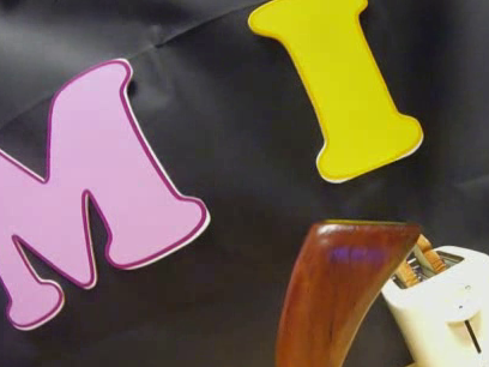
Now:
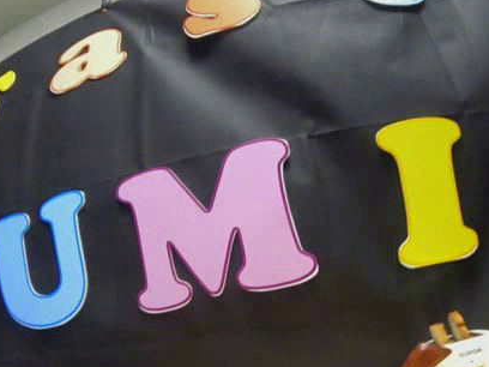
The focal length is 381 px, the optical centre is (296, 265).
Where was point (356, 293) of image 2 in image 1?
[270, 234]
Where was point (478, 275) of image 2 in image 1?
[431, 174]
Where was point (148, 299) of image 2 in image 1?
[18, 313]
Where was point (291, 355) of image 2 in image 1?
[215, 339]
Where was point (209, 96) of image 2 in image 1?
[26, 42]
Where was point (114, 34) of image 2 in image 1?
out of view
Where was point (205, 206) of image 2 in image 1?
[42, 176]
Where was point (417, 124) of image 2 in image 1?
out of view
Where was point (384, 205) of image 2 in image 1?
[280, 108]
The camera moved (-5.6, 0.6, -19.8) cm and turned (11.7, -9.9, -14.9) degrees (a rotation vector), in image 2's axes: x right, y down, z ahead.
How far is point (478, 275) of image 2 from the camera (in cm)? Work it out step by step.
In image 1: (431, 174)
Lens distortion: too large to triangulate
Estimated depth ≈ 65.0 cm
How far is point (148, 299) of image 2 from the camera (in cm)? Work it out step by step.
In image 1: (18, 313)
Lens distortion: too large to triangulate
Estimated depth ≈ 69.2 cm
